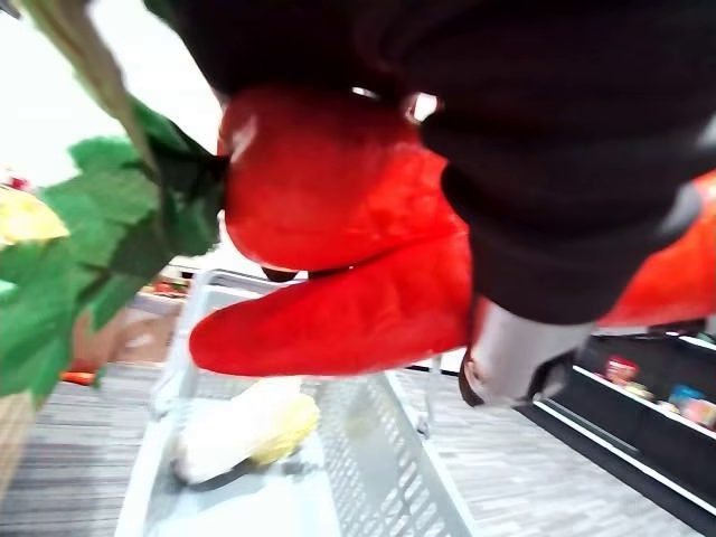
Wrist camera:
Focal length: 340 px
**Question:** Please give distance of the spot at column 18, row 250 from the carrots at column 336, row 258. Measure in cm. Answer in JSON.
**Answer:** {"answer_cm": 6.0}

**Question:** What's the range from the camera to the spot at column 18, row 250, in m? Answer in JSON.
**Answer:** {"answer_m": 0.062}

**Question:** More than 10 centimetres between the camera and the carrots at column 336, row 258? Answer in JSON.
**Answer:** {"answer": false}

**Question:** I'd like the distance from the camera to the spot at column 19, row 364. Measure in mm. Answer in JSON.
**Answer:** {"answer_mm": 63}

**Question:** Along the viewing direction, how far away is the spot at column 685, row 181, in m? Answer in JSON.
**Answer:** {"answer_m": 0.047}

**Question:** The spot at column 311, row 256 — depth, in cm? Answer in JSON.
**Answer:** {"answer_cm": 8.2}

